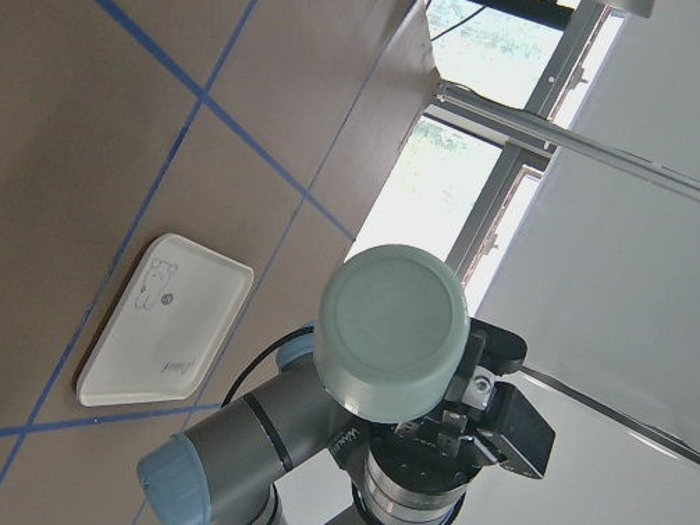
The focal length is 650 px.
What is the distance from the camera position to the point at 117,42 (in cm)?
54.0

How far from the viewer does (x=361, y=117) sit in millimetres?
1129

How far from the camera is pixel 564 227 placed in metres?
2.533

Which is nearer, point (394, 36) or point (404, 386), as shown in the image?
point (404, 386)

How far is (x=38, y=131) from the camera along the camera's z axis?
50.7 cm

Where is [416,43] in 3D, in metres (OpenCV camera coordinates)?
(0.123, -0.404, 1.208)

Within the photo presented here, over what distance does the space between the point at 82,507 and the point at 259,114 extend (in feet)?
1.927

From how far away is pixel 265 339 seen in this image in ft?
4.007

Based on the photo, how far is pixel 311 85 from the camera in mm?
899

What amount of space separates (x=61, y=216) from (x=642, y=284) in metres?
2.291

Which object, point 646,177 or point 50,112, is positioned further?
point 646,177

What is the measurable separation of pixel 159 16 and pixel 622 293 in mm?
2240

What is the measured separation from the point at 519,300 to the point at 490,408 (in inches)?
85.43

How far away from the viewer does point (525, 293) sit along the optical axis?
2.537 m

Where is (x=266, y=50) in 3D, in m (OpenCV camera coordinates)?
(-0.098, -0.248, 0.756)

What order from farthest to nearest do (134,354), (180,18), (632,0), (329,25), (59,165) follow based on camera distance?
(632,0) → (329,25) → (134,354) → (180,18) → (59,165)

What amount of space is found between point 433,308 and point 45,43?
35.1cm

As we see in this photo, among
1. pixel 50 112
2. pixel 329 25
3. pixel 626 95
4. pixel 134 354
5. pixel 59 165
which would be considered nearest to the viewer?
pixel 50 112

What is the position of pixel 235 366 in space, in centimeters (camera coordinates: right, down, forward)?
(-20.4, 18.7, 114.6)

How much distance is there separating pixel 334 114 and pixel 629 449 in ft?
6.159

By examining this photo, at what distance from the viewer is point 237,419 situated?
53.9cm

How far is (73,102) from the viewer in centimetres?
52.6

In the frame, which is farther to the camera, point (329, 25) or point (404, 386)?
point (329, 25)
